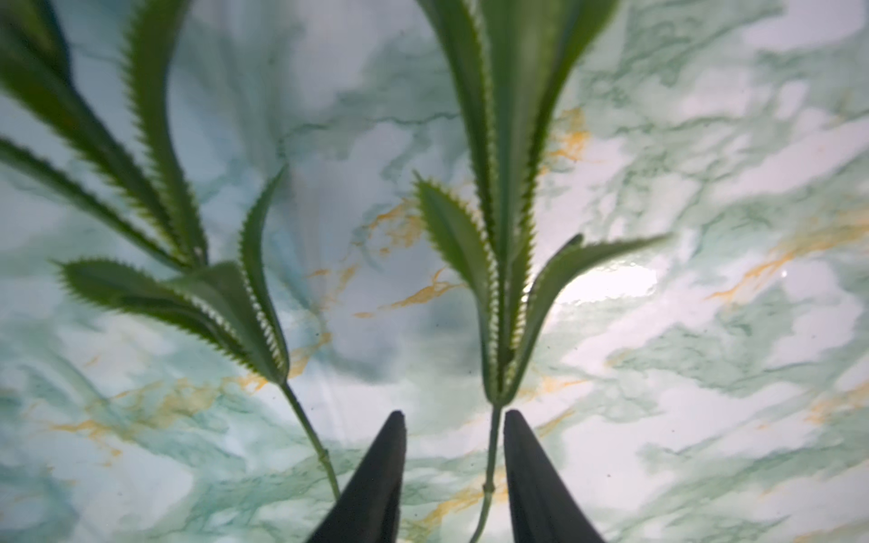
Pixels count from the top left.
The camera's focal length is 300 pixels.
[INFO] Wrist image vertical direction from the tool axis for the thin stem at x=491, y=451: Down
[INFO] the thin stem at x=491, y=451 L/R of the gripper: Right
